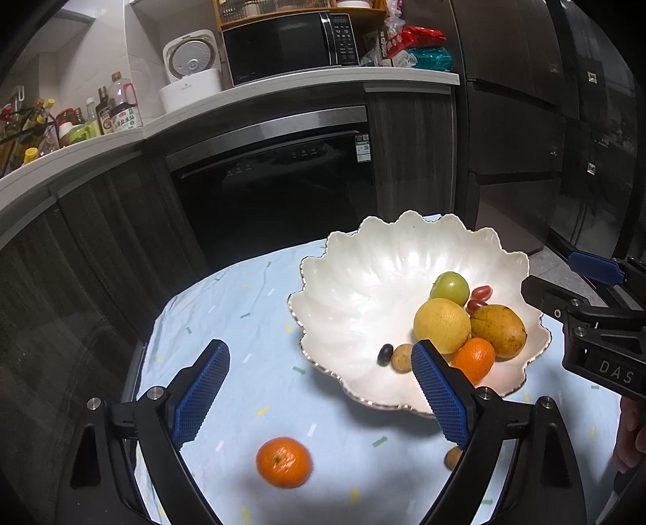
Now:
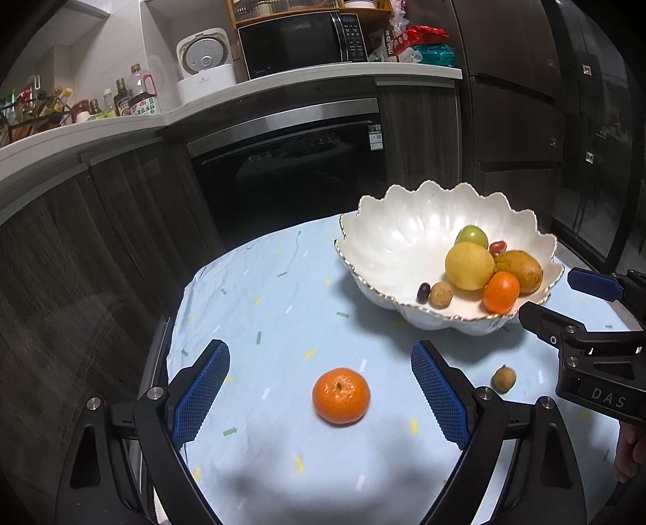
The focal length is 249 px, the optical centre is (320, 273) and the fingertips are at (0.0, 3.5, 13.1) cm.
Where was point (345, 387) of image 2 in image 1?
[284, 460]
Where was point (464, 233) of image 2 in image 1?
[442, 283]
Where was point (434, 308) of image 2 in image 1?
[396, 373]
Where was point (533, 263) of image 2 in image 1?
[516, 326]
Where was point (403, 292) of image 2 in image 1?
[364, 351]
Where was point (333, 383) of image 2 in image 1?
[272, 454]
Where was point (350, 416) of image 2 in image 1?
[290, 484]
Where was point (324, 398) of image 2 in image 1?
[264, 466]
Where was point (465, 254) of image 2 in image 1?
[436, 317]
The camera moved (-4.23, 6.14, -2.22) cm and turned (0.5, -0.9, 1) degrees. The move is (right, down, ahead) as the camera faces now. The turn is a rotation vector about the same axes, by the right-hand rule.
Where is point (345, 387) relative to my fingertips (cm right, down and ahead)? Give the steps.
In image 1: (284, 460)
Lens distortion: too large to triangulate
Depth by eye ~ 17.3 cm
Right of the camera ~ 1.9 cm
Down from the camera ~ 8.5 cm
From the fingertips = (right, down, depth) - fingertips = (1.9, 8.5, 17.3) - (0.0, 3.5, 13.1) = (1.9, 5.0, 4.2) cm
Would the fingertips close on that exact spot? no
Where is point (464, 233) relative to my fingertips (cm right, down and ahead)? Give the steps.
In image 1: (442, 283)
Lens distortion: too large to triangulate
Depth by eye ~ 27.0 cm
Right of the camera ~ 18.1 cm
Down from the camera ~ -5.0 cm
From the fingertips = (right, down, depth) - fingertips = (18.1, -5.0, 27.0) - (0.0, 3.5, 13.1) = (18.1, -8.5, 13.9) cm
Would the fingertips close on that exact spot? no
